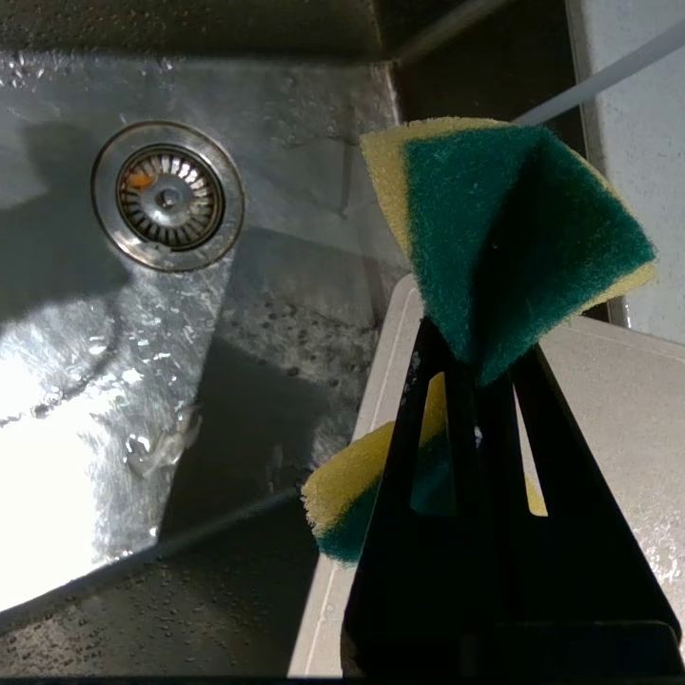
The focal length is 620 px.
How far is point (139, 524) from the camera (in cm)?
48.7
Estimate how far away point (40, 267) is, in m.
0.448
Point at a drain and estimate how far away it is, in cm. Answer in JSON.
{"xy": [166, 179], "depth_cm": 50.1}
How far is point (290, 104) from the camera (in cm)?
56.1
